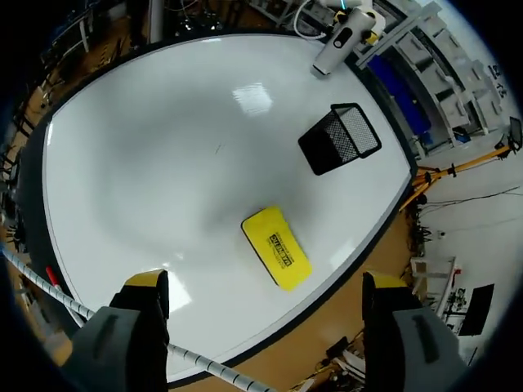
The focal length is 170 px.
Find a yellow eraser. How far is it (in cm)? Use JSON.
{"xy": [267, 232], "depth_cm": 20.4}
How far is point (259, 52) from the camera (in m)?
0.292
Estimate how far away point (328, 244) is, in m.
0.261
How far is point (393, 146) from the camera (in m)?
0.404
